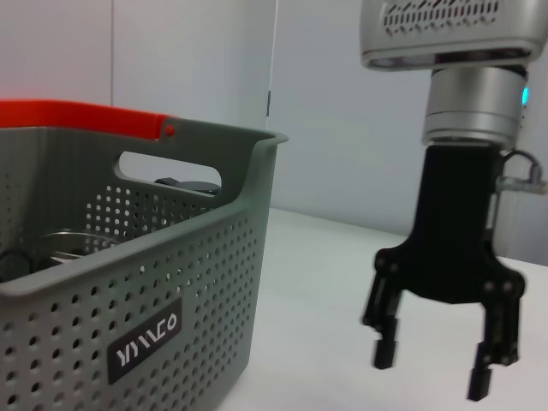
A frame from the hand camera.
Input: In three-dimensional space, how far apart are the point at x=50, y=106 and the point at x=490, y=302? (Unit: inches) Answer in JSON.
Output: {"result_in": 15.6}
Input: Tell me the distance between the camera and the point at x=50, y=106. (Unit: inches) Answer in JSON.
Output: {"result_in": 18.8}
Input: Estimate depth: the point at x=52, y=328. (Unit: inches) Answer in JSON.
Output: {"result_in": 8.2}
